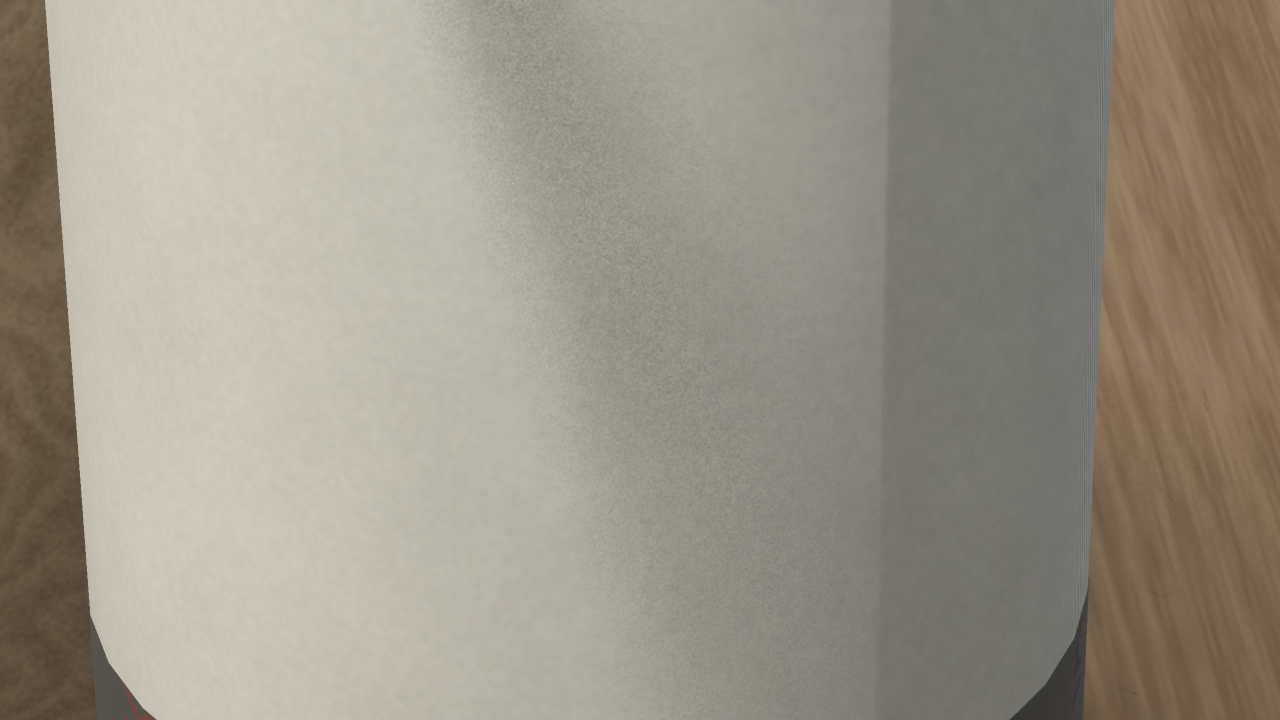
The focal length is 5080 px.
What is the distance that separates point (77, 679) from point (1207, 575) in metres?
0.275

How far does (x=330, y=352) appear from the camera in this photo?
391mm

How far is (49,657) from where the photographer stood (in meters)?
0.485

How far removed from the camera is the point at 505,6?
0.372 meters

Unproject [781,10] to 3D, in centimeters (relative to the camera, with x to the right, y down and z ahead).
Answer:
(1.0, -2.6, 37.5)

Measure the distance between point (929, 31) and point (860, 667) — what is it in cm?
5.6

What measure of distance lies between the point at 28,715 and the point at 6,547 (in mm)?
19

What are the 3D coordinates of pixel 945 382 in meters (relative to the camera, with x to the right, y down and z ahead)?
(0.024, 0.002, 0.400)

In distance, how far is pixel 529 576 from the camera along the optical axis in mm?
397

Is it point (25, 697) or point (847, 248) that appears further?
point (25, 697)

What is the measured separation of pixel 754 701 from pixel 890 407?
27mm

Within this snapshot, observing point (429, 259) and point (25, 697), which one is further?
point (25, 697)

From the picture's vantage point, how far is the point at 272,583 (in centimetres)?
40.6

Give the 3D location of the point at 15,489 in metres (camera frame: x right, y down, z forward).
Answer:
(-0.058, 0.012, 0.474)

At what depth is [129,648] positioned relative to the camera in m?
0.427

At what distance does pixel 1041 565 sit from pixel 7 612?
110 millimetres

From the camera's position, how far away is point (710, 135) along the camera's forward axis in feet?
1.241

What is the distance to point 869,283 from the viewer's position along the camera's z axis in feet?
1.281

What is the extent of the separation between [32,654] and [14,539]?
1.3 centimetres

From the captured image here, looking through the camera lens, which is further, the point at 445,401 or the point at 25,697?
the point at 25,697

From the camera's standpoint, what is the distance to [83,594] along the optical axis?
0.484m
